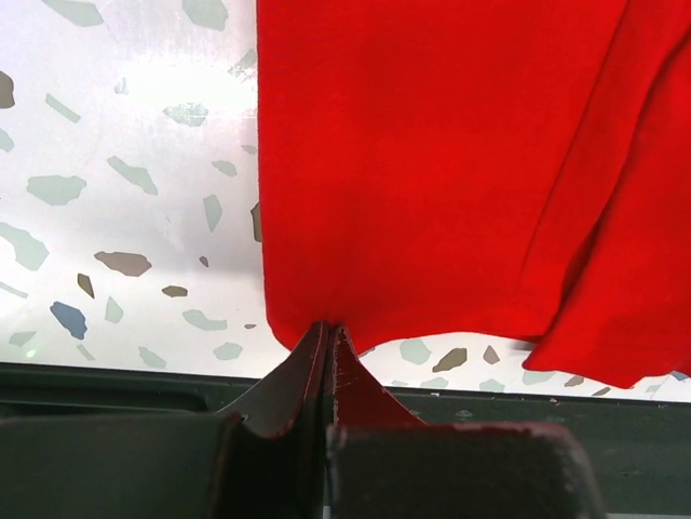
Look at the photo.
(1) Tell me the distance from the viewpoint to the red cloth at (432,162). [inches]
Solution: roughly 5.8 inches
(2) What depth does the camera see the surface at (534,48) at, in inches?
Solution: roughly 5.1 inches
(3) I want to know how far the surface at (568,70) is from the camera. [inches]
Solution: roughly 5.2 inches
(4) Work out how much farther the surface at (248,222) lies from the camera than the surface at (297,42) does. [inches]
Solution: roughly 1.4 inches
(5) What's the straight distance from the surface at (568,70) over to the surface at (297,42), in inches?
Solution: roughly 3.4 inches
